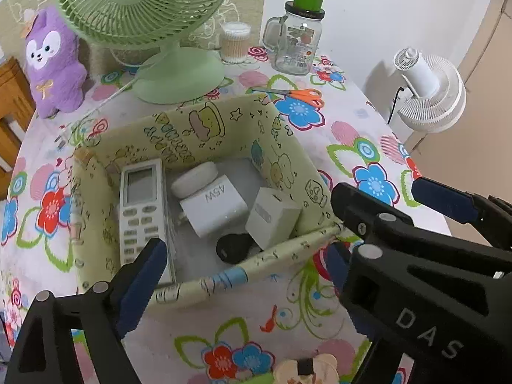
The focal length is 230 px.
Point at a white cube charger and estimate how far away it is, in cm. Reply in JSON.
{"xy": [273, 219], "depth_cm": 19.1}
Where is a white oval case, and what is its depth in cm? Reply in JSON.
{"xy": [194, 178], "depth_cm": 22.0}
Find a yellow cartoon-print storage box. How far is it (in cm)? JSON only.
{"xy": [183, 139], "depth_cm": 22.1}
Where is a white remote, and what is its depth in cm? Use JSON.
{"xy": [141, 213], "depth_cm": 18.3}
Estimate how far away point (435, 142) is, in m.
0.94
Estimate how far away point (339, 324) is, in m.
0.19
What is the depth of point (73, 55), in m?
0.27
